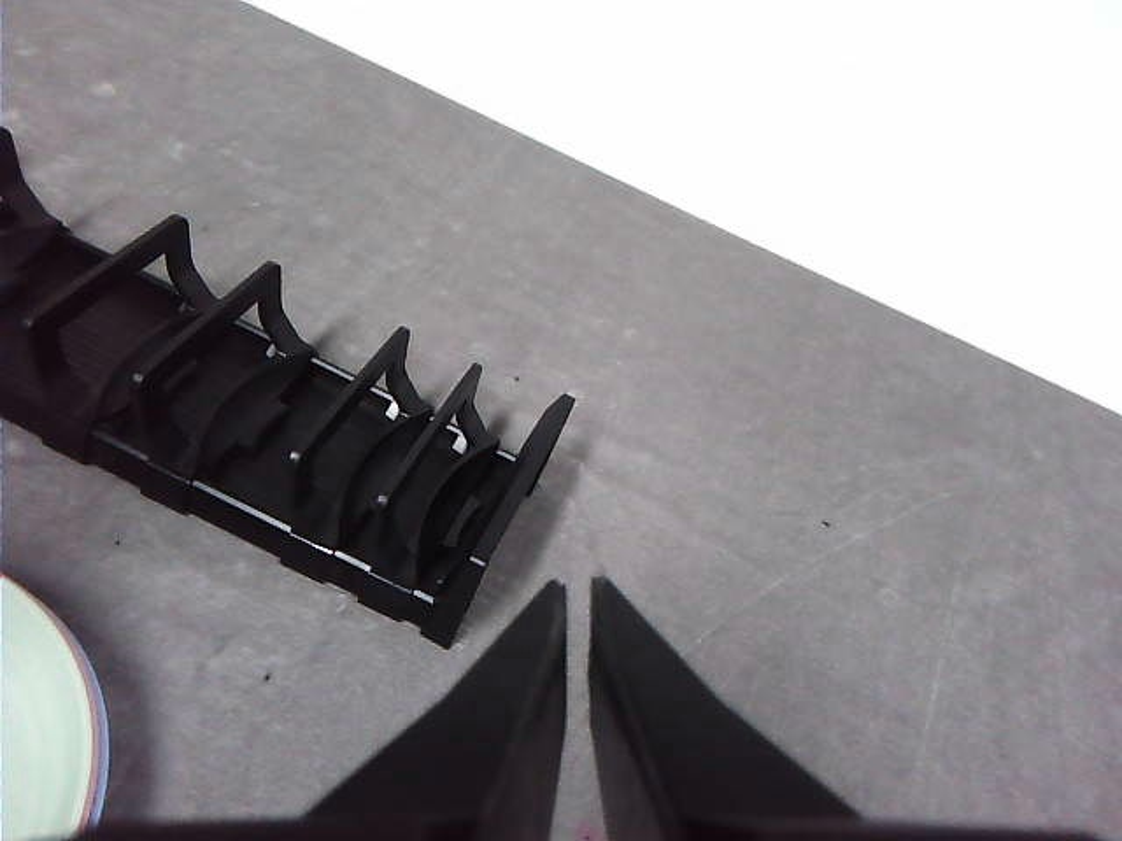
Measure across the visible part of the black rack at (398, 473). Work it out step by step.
True size ≈ 12.9 cm
Opposite edges: (173, 507), (280, 282)
Size in pixels = √((280 − 173)² + (507 − 282)²) = 249 px
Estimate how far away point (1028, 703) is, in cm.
47.6
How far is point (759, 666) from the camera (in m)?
0.436
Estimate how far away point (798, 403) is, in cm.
59.7
